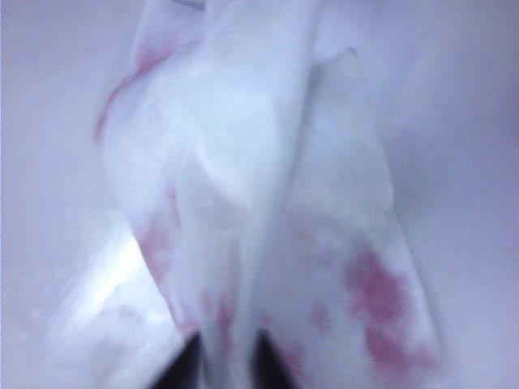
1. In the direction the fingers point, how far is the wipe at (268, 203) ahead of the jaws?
60 mm from the fingertips.
